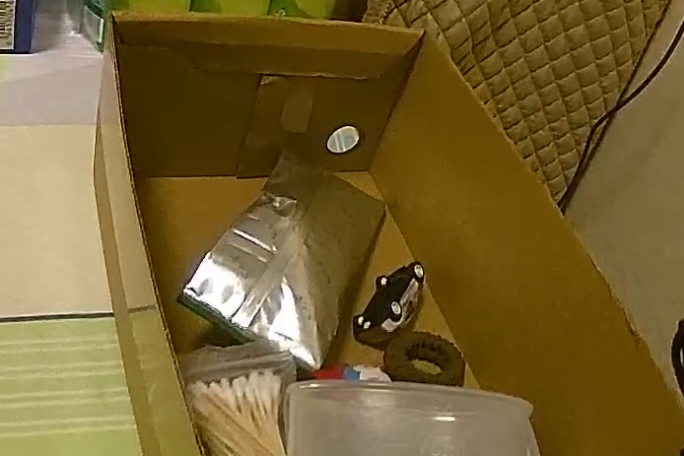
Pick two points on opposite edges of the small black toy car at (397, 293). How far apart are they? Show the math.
Real size ≈ 6.3 cm
Opposite edges: (368, 346), (416, 262)
Size in pixels = √((416 − 368)² + (346 − 262)²) = 97 px
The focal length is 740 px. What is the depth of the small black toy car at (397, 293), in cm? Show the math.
Depth = focal length × real size ÷ size in pixels = 740 × 6.3 ÷ 97 = 48.1 cm
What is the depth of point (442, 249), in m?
0.480
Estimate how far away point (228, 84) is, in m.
0.439
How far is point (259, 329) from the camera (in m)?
0.376
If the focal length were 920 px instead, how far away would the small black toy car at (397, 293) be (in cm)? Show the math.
Depth = focal length × real size ÷ size in pixels = 920 × 6.3 ÷ 97 = 59.8 cm
